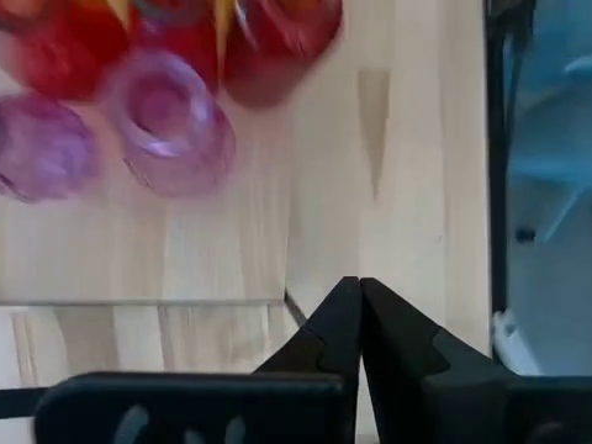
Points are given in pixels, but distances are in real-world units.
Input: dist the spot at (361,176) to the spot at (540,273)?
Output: About 123.4 cm
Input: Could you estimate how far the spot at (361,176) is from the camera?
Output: About 35.8 cm
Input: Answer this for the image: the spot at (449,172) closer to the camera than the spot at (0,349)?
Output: Nope
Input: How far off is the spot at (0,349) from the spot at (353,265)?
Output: About 28.1 cm
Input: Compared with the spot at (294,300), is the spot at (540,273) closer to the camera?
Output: Nope
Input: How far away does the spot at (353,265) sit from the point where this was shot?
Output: About 36.3 cm
